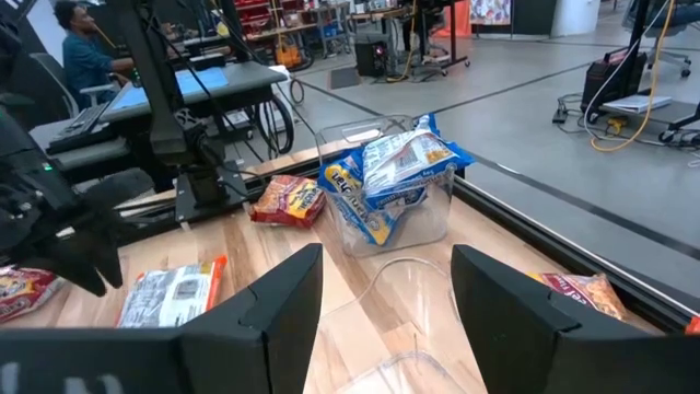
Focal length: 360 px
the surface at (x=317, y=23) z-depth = 5.21 metres
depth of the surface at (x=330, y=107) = 4.27 metres
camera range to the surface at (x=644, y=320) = 0.33 metres
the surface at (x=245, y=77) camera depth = 1.13 metres
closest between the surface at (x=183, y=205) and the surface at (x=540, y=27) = the surface at (x=183, y=205)
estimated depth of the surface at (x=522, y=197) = 2.17 metres
